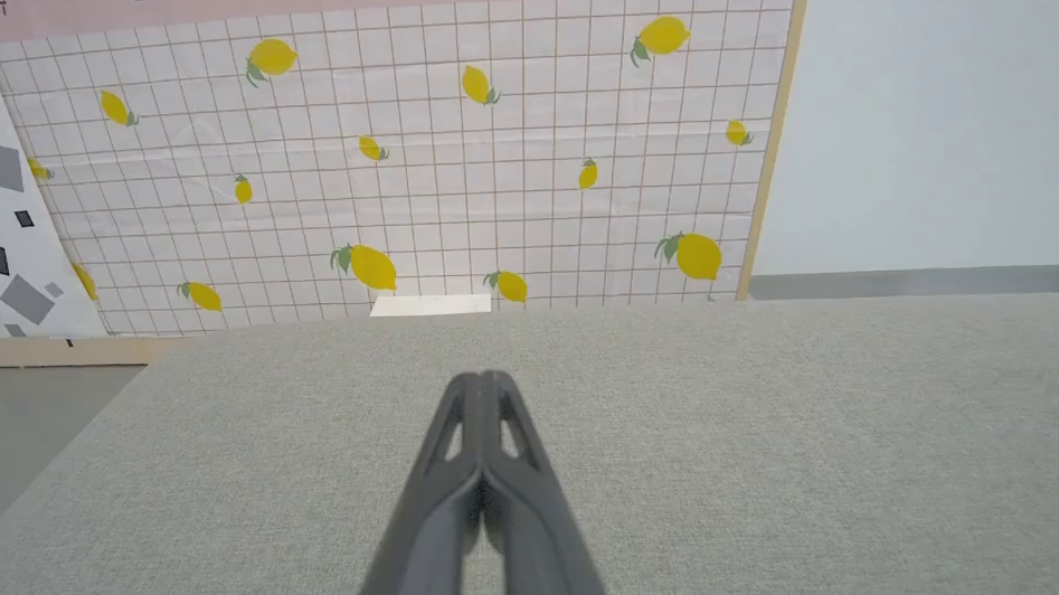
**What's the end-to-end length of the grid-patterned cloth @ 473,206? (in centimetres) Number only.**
123.5

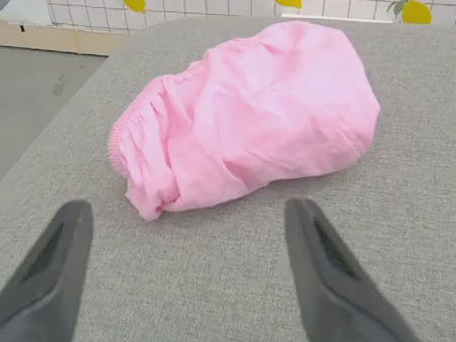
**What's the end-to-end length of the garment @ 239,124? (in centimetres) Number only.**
16.1

